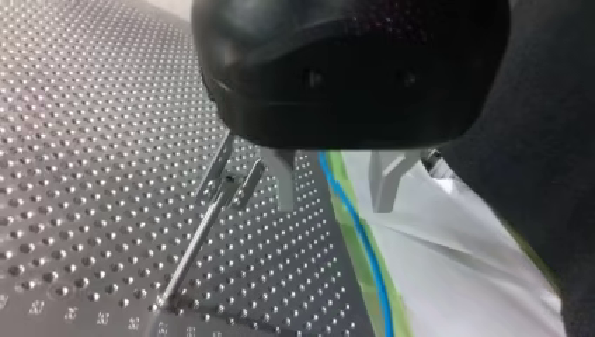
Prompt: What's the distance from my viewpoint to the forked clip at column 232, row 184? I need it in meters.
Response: approx. 0.259 m

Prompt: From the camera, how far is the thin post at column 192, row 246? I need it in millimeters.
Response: approx. 287 mm

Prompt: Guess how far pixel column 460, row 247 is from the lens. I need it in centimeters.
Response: approx. 63.5 cm

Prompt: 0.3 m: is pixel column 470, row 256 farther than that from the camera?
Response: yes

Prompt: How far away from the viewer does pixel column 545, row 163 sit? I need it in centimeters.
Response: approx. 76.9 cm

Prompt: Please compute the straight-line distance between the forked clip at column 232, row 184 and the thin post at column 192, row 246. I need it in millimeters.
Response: approx. 59 mm

